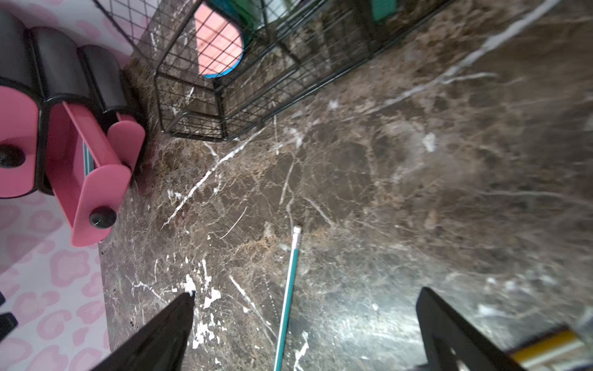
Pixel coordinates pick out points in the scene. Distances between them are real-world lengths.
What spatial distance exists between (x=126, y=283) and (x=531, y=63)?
2.227 ft

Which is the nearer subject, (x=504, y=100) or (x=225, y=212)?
(x=504, y=100)

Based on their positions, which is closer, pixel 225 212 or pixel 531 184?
pixel 531 184

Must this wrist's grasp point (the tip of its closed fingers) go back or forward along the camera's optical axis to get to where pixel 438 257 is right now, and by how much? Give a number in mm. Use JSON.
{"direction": "forward", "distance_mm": 43}

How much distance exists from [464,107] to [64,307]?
89.3cm

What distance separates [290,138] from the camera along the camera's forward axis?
202 millimetres

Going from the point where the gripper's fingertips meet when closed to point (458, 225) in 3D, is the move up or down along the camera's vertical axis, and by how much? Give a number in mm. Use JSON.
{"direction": "up", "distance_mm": 28}

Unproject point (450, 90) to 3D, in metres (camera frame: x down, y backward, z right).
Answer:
(-0.056, -0.132, 0.100)

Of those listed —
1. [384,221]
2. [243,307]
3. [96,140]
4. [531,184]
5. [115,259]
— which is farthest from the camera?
[115,259]

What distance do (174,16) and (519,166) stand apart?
17.04 inches

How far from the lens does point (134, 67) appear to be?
41.3 centimetres

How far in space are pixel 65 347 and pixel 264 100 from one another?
0.796m

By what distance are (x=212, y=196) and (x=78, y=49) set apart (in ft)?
1.334

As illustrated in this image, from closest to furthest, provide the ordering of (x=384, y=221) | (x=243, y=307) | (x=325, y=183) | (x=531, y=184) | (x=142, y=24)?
(x=531, y=184)
(x=384, y=221)
(x=325, y=183)
(x=243, y=307)
(x=142, y=24)

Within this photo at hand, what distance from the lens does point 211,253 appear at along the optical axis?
28.3cm

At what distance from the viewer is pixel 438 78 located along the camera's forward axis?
0.442 feet

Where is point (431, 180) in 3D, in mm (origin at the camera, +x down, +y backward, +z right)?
(-4, -139, 92)

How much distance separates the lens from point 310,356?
198 millimetres

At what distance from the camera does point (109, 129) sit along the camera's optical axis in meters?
0.328

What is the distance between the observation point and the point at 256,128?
0.746 feet

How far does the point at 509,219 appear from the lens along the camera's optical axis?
11.8cm

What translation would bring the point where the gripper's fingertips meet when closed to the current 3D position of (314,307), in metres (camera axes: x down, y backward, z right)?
(0.054, -0.099, 0.015)

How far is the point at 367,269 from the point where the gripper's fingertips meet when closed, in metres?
0.089

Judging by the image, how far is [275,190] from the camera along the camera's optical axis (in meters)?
0.216

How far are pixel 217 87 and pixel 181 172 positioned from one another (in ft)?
0.453

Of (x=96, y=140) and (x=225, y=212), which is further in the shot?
(x=96, y=140)

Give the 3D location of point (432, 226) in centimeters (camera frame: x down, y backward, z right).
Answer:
(2.5, -13.9, 9.3)
